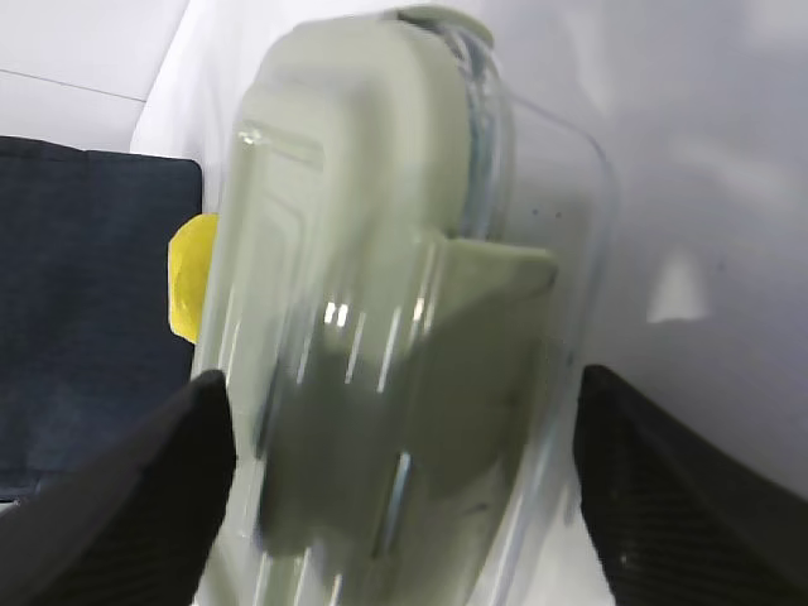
<question>Which way, and how far, should the hand shift sideways to be centered on the lunch box at pixel (380, 317)? Give it in centimeters. Leave out the unit. Count right as positive.</question>
<answer>-0.3</answer>
<question>From this vantage point, how far off is the lunch box at pixel (380, 317)? Give it in centimeters. Leave out the unit.</question>
<answer>9.2</answer>
